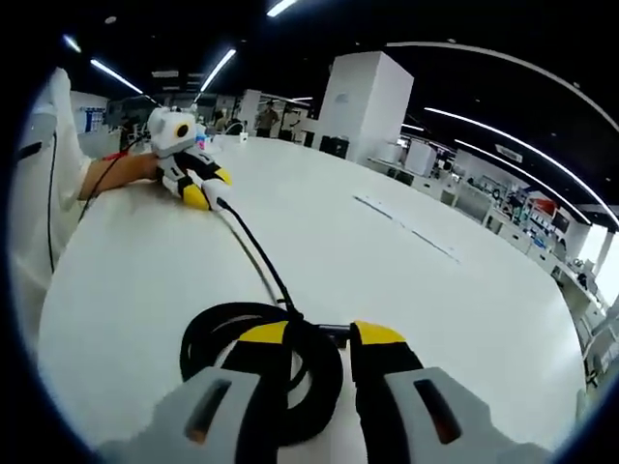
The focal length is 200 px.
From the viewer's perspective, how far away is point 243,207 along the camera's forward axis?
30.4 cm

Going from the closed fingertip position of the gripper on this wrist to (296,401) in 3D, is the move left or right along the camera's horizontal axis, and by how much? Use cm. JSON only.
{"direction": "left", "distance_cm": 2.5}

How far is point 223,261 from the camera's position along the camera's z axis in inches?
7.26

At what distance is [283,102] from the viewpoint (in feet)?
16.714

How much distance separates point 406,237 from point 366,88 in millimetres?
3046

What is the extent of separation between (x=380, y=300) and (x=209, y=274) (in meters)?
0.163

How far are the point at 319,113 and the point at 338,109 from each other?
20.42 inches

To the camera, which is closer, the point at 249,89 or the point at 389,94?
the point at 389,94

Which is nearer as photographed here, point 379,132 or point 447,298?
point 447,298

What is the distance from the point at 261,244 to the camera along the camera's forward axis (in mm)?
227

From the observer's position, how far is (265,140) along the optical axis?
1348 mm

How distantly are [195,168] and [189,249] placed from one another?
0.583 ft

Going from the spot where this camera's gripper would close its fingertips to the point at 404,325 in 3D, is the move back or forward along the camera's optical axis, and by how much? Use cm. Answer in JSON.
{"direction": "forward", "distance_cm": 3.5}

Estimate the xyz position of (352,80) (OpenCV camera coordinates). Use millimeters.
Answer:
(517, -2467, 2558)

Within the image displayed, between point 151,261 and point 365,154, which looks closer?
point 151,261

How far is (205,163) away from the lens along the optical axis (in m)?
0.283

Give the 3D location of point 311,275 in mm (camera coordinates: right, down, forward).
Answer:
(-8, 39, 201)

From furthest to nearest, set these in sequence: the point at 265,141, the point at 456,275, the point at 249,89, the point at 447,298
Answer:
the point at 249,89 > the point at 265,141 > the point at 456,275 > the point at 447,298

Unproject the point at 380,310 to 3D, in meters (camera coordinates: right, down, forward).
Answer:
(0.056, 0.069, 0.174)

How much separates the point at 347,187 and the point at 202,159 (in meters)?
0.393

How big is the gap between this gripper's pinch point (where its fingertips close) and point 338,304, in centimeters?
4.6

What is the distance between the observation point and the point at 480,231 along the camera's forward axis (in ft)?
1.863

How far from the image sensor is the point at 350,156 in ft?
9.295

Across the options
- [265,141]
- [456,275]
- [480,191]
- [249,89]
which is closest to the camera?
[456,275]

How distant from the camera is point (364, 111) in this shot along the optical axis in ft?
8.256

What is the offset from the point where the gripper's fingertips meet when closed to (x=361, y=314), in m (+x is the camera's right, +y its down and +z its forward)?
(0.024, 0.013, 0.039)

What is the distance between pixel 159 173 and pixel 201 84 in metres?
6.697
